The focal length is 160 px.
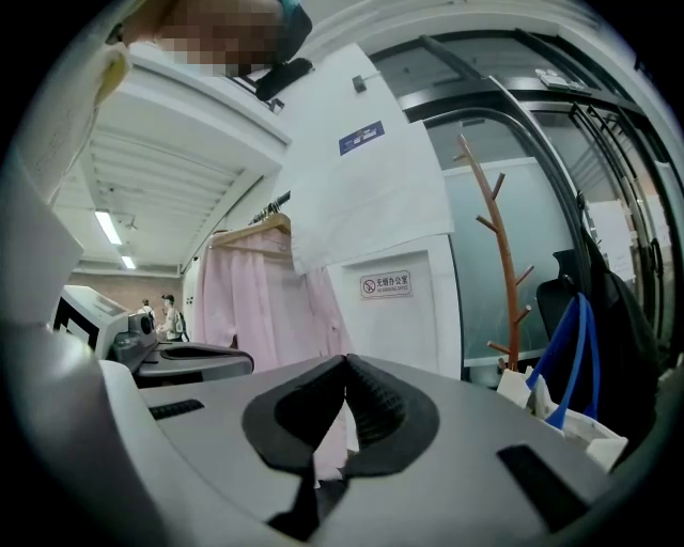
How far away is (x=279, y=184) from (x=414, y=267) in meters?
1.289

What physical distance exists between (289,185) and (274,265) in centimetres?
99.2

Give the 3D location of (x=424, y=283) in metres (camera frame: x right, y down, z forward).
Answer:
(0.339, 0.040, 0.654)

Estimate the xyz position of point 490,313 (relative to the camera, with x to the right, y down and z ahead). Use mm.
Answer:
(850, 231, 754)

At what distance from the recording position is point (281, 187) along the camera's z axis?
1.222 meters

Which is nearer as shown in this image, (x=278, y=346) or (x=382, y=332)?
(x=278, y=346)

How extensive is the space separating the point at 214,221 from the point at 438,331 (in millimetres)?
3047

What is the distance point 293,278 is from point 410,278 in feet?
1.608

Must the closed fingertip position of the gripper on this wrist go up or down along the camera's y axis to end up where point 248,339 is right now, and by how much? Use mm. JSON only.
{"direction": "down", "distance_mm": 112}

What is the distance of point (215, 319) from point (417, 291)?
715 mm

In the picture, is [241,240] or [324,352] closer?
[241,240]

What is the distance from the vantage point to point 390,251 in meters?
0.712

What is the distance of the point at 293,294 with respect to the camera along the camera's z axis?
1.730 ft

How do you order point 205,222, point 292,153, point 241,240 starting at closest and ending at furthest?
point 241,240 → point 292,153 → point 205,222

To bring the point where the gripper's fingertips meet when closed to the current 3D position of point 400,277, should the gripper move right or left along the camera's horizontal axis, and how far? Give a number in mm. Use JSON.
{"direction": "right", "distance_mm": 254}

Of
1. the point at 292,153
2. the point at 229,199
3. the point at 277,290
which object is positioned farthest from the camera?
the point at 229,199

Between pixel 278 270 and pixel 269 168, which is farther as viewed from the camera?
pixel 269 168

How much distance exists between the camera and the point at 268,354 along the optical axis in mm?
390

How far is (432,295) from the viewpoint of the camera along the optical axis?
2.072 ft

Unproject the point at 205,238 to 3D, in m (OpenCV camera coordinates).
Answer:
(-2.571, -0.655, 2.395)

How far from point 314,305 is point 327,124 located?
1.359 m

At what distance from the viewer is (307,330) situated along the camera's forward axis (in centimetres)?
53.6

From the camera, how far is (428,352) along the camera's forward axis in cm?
62.6

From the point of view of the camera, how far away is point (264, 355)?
380 millimetres

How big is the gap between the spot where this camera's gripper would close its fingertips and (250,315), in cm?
36.6

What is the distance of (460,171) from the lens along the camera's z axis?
85.9 cm

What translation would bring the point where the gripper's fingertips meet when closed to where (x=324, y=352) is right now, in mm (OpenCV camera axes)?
(-73, 238, 463)
